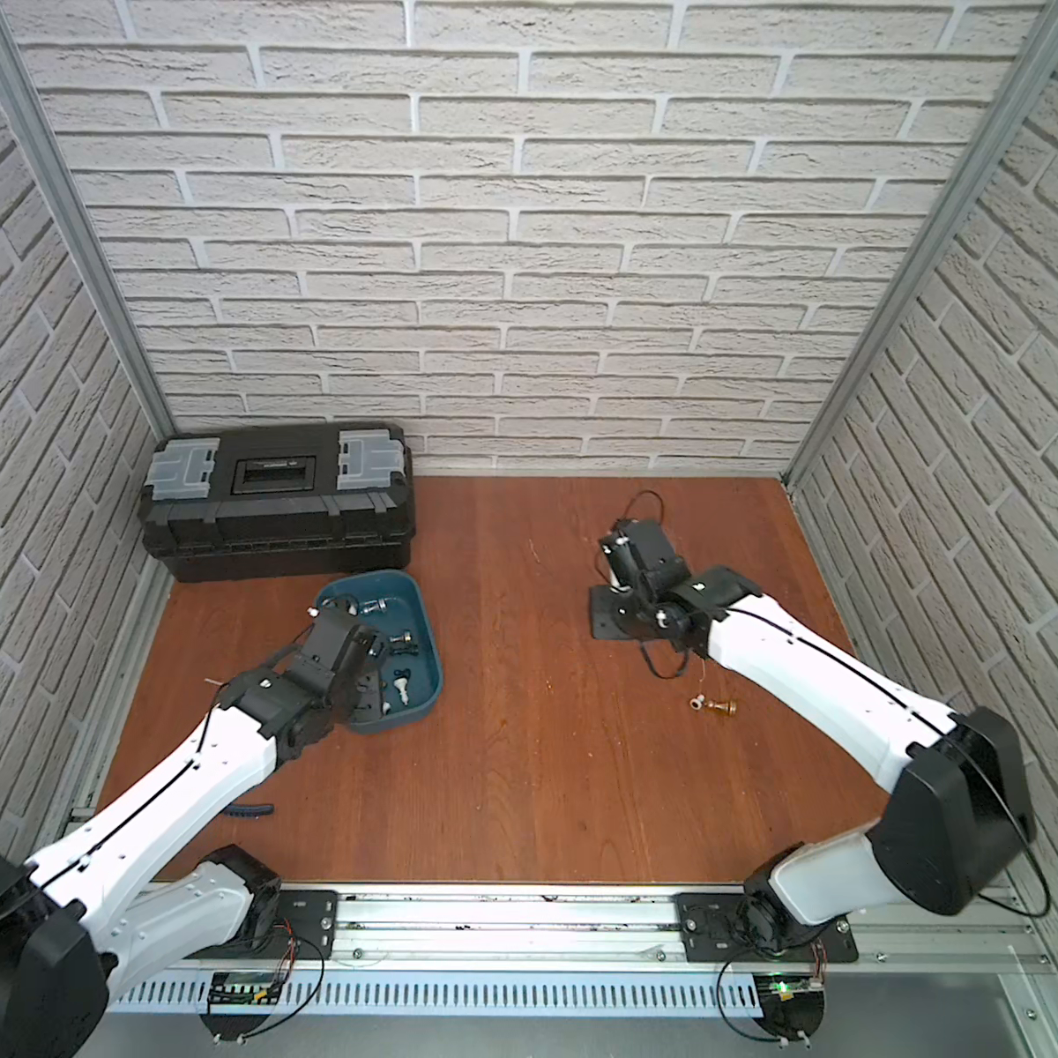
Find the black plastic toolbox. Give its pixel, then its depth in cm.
(267, 500), 94.8 cm
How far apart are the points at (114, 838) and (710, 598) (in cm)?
51.7
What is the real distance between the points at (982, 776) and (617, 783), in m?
0.50
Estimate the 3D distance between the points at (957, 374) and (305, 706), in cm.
94.1
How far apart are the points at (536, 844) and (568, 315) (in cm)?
77.7
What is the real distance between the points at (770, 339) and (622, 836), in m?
0.80
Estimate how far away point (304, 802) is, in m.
0.85
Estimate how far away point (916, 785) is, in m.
0.42
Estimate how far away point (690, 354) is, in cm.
107.3
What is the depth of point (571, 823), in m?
0.84
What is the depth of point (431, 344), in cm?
105.8
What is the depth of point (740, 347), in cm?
106.0
